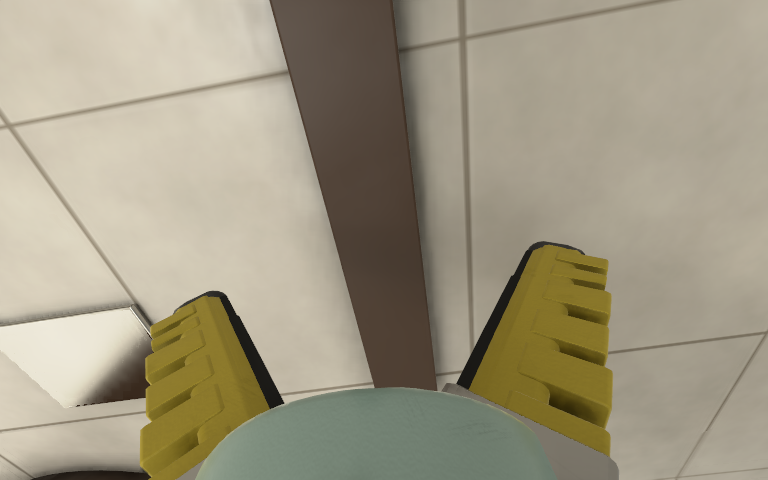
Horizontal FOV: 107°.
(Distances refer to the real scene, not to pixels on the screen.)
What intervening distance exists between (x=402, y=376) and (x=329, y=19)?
0.272 m

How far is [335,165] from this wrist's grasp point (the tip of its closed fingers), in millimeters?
96

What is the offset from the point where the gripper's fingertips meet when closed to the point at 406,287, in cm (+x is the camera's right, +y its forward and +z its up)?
(2.0, 10.4, -1.3)

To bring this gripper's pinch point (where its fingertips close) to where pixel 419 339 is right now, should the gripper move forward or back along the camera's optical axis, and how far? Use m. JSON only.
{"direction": "forward", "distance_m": 0.130}

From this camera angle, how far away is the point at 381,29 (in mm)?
145

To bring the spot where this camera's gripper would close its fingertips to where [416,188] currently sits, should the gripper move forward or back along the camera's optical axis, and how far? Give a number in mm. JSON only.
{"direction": "forward", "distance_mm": 99}

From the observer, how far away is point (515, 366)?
6.1 cm

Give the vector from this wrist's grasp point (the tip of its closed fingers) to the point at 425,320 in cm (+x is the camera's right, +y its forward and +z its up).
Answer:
(3.7, 12.0, -4.3)

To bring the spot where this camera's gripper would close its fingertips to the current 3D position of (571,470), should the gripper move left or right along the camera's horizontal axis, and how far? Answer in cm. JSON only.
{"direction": "right", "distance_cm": 3.0}

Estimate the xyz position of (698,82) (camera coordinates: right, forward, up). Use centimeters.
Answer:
(20.5, 18.7, 10.3)

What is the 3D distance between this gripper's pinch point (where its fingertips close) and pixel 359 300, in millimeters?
113

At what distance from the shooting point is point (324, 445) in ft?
0.118

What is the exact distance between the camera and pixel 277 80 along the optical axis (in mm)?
181

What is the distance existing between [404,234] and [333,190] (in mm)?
57

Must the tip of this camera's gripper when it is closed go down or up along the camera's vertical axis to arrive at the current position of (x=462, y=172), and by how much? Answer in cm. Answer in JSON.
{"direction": "up", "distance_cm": 7.3}

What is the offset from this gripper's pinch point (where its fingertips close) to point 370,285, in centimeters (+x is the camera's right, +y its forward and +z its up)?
(-0.8, 10.3, -1.1)

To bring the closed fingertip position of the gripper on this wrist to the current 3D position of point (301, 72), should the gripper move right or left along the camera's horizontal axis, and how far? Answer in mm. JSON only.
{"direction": "left", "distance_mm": 42}

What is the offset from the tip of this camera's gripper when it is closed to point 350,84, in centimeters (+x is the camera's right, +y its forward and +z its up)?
(-1.6, 4.0, 10.8)

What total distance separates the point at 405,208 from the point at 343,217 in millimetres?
42

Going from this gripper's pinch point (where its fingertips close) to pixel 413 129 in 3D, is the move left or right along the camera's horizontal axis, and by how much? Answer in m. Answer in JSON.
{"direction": "right", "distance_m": 0.022}
